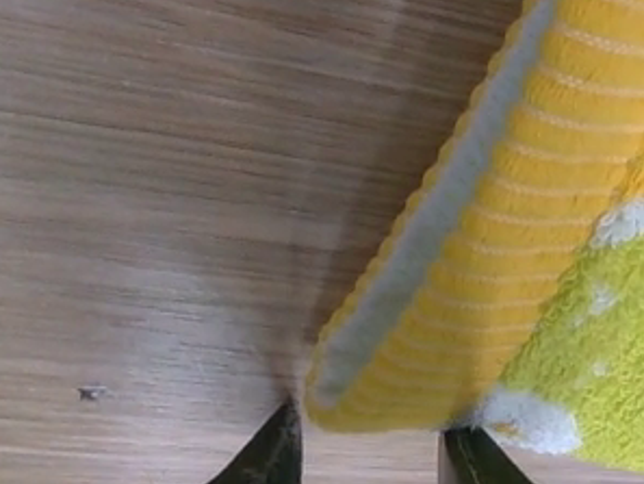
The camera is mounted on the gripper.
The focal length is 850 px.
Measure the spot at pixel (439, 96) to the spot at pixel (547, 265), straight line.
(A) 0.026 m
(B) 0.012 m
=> (A) 0.026 m
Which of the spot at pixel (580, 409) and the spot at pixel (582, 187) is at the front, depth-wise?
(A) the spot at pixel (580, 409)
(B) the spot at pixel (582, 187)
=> (B) the spot at pixel (582, 187)
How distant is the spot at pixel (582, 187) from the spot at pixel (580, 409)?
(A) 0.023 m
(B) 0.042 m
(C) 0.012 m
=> (B) 0.042 m
